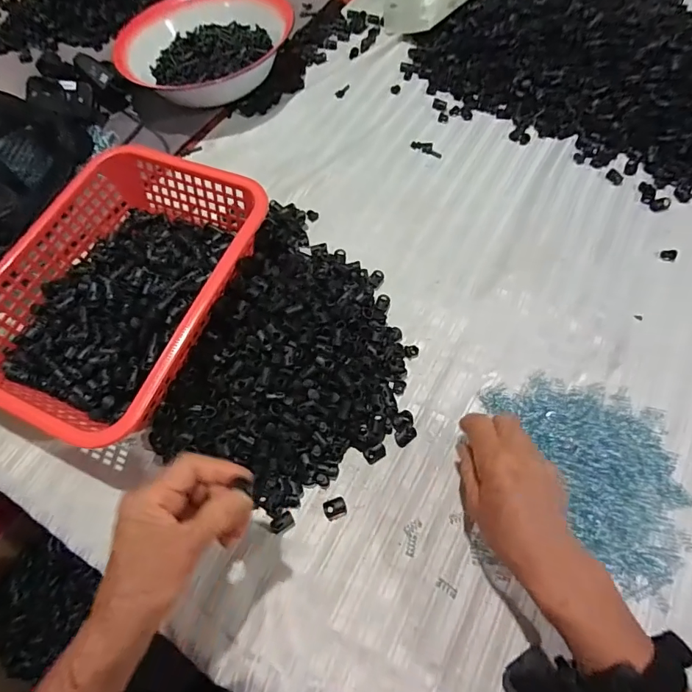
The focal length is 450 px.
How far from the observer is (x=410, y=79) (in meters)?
0.671

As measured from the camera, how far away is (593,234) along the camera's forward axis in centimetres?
53.7

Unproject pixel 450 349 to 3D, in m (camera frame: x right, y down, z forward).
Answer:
(0.106, 0.004, 0.471)

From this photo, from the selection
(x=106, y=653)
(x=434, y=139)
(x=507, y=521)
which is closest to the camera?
(x=106, y=653)

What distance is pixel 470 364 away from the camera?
1.509 feet

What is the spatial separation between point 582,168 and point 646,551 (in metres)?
0.442

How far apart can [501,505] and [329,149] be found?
491 mm

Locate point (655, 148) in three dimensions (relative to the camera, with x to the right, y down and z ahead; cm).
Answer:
(37.9, -24.4, 58.2)

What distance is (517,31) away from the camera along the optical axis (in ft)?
2.069

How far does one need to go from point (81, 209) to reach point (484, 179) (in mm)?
480

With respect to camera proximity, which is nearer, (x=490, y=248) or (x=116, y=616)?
(x=116, y=616)

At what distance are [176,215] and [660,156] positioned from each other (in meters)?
0.595

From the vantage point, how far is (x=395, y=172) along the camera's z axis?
58.7cm

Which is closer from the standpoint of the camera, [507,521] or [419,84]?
[507,521]

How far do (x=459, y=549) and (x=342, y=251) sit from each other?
32.9 cm

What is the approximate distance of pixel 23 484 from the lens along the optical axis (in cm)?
39.6

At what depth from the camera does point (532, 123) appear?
62.1 centimetres

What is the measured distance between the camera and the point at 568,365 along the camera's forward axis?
1.512 ft

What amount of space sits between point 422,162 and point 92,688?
1.993 feet

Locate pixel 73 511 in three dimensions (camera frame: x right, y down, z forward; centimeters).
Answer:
(-24.4, 14.8, 38.6)

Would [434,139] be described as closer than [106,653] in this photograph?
No

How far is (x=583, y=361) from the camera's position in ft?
1.521

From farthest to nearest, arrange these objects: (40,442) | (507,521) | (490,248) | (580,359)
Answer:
(490,248), (580,359), (40,442), (507,521)
